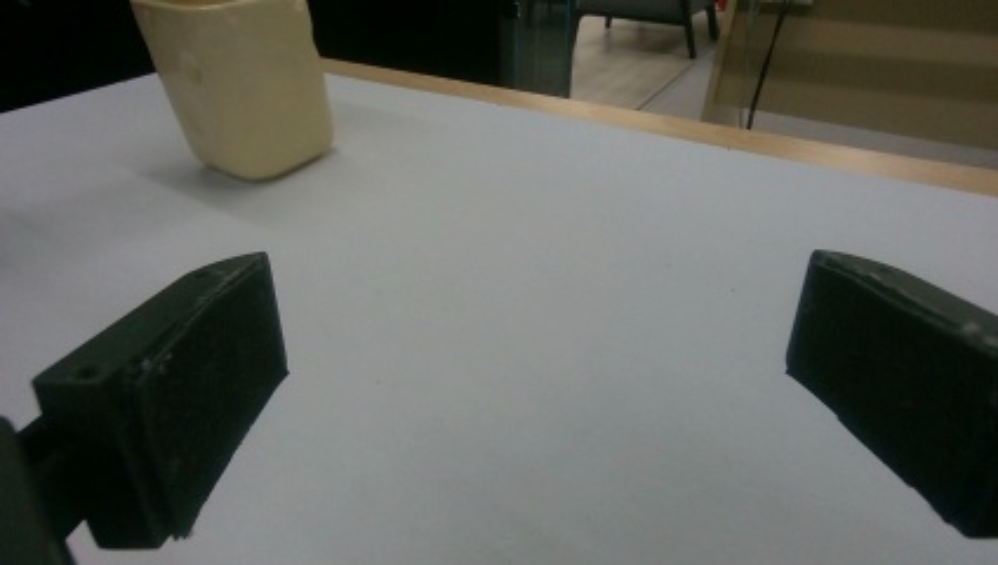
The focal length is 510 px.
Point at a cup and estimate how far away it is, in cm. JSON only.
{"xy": [234, 52], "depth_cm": 29.9}
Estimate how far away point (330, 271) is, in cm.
27.2
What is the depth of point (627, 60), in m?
3.170
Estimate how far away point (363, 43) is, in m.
1.330
